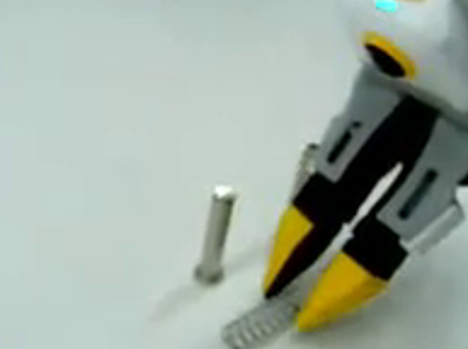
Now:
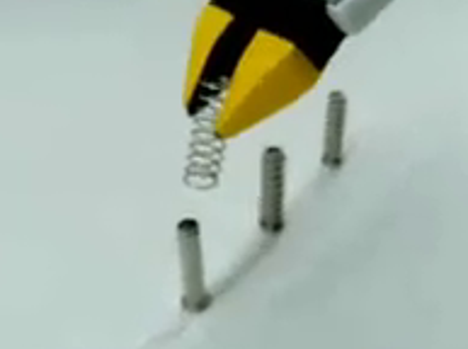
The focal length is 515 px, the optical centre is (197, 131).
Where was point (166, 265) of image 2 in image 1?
[191, 230]
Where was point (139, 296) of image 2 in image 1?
[154, 260]
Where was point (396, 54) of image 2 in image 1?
hidden
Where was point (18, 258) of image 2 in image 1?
[40, 199]
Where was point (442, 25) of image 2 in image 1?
out of view
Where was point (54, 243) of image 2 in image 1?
[79, 194]
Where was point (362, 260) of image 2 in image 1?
hidden
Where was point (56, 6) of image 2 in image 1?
out of view
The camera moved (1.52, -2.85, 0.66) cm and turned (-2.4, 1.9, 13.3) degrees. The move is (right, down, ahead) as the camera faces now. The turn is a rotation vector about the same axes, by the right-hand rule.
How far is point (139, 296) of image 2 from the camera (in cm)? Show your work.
In image 1: (154, 260)
Lens distortion: too large to triangulate
Depth by eye ≈ 28.5 cm
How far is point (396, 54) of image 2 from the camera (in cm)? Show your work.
In image 1: hidden, so can't triangulate
Depth by eye ≈ 56.7 cm
